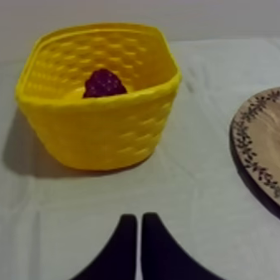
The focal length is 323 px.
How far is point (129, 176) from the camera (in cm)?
39.7
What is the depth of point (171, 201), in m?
0.367
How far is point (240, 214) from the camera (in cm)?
34.7
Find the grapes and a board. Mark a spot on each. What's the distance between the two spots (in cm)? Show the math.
Grapes: at (104, 82), depth ≈ 45.9 cm
Board: at (266, 125), depth ≈ 45.5 cm
Difference in the image plane ≈ 25.1 cm
Depth difference = 45.9 − 45.5 = 0.4 cm
Total distance = √(difference in the image plane² + depth difference²) = √(25.1² + 0.4²) = 25.1 cm
